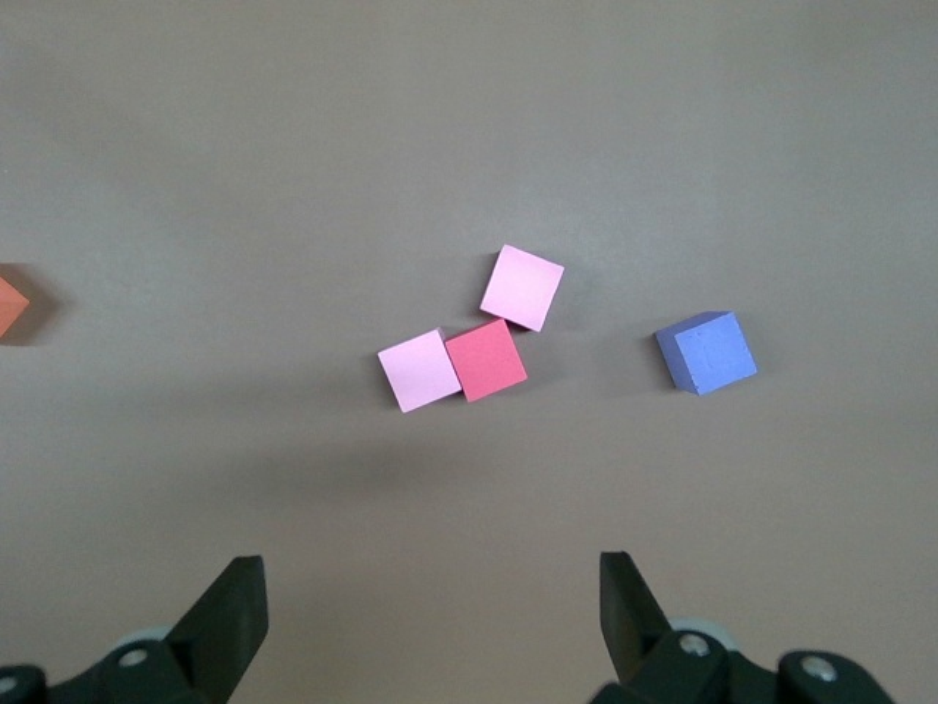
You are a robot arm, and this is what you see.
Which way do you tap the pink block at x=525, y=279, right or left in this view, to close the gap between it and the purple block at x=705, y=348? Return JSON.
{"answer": "right"}
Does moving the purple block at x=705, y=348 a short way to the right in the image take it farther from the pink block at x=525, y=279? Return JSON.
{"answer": "yes"}
